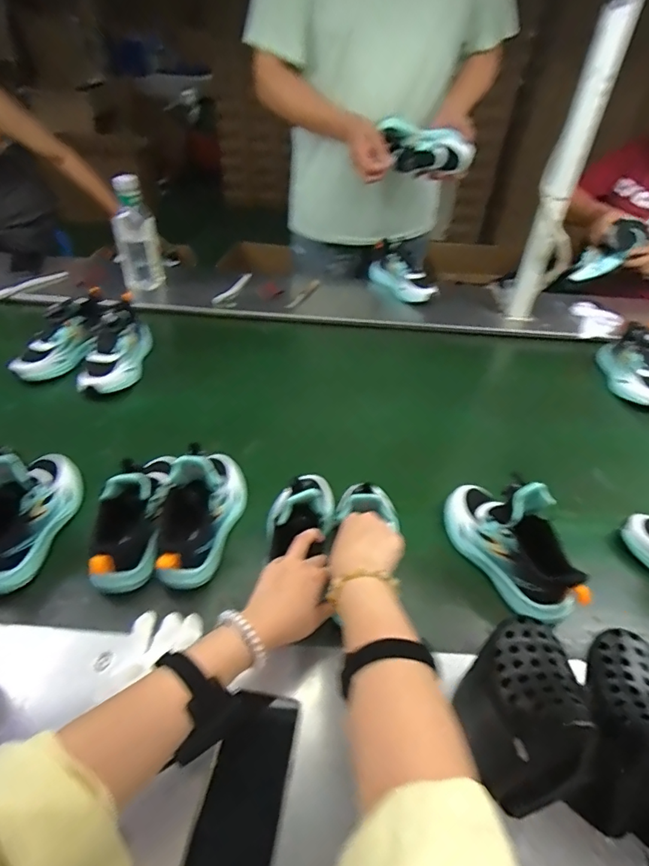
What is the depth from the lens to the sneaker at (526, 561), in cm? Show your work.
Edges: (483, 488), (540, 622)
Physical span across the view ≈ 19.1 cm
Span in pixels = √((540 − 483)² + (622 − 488)²) = 146 px
Focal length ≈ 470 px
Distance = focal length × physical span / span in pixels = 470 × 19.1 / 146 = 61.5 cm
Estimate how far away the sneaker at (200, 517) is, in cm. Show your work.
Edges: (216, 453), (184, 591)
Physical span across the view ≈ 18.8 cm
Span in pixels = √((216 − 184)² + (591 − 453)²) = 142 px
Distance = focal length × physical span / span in pixels = 470 × 18.8 / 142 = 62.2 cm
